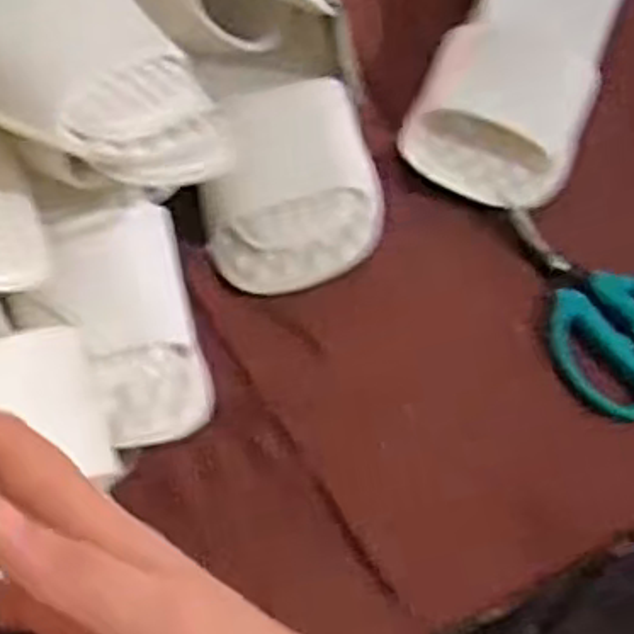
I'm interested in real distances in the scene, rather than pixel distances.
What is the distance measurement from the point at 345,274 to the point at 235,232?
6.7 centimetres

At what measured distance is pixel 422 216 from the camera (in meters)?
0.611

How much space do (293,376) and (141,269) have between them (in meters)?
0.102

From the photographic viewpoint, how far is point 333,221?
1.883 ft

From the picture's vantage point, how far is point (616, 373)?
0.567m

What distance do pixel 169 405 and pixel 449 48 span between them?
310 millimetres

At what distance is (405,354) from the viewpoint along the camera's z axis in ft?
1.849

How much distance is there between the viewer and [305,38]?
1.903ft

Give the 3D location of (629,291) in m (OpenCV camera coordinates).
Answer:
(0.174, -0.013, 0.599)

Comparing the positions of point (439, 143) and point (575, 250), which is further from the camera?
point (575, 250)

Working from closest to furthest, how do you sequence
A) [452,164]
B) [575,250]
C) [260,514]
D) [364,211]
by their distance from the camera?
[260,514], [364,211], [452,164], [575,250]

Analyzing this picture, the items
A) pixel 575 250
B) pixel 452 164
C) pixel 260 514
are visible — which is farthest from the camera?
pixel 575 250

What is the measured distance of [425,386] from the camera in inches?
21.80

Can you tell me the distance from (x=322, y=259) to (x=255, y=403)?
9.7 cm

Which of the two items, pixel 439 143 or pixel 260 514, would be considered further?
pixel 439 143

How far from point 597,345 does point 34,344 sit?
30.7 cm

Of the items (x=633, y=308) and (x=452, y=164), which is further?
(x=452, y=164)

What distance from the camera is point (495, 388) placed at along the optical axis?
556mm

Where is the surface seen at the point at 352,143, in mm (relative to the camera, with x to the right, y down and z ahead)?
(19, -101, 602)

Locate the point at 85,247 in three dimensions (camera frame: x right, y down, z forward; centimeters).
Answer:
(-11.6, -3.5, 49.3)

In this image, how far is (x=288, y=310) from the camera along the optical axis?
22.67 inches

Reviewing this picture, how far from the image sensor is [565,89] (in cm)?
67.2

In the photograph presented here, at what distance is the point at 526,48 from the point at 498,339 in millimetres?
217
